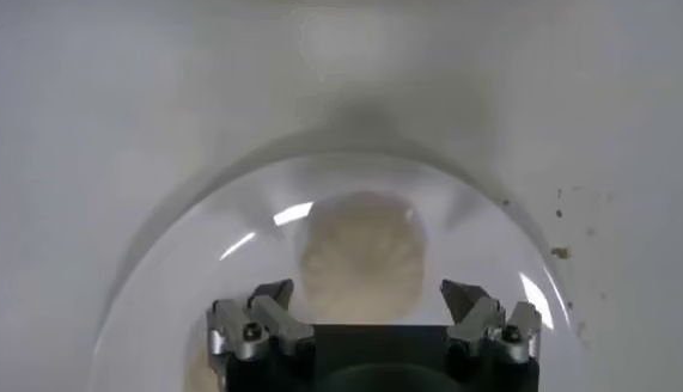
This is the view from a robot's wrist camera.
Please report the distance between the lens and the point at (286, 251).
26.3 centimetres

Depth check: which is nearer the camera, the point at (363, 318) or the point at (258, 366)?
the point at (258, 366)

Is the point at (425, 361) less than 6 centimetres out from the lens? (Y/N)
N

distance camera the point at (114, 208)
26.2 centimetres

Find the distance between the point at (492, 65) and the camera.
29.2 centimetres

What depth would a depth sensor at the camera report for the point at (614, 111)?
30.1 centimetres

